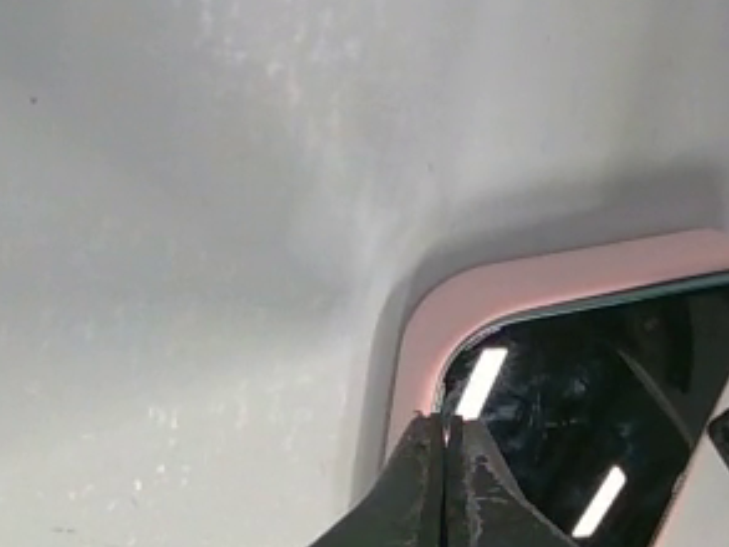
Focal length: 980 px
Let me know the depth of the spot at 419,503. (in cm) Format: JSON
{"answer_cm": 10.3}
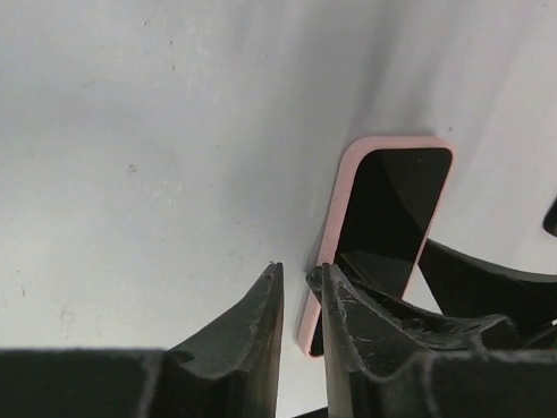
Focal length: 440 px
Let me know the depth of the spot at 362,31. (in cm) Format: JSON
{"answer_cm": 19.3}
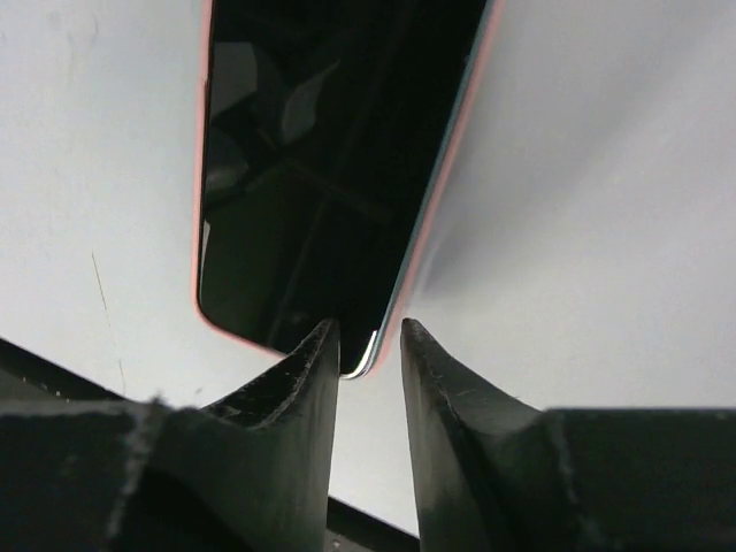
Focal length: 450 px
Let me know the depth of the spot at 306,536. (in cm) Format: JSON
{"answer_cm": 8.5}
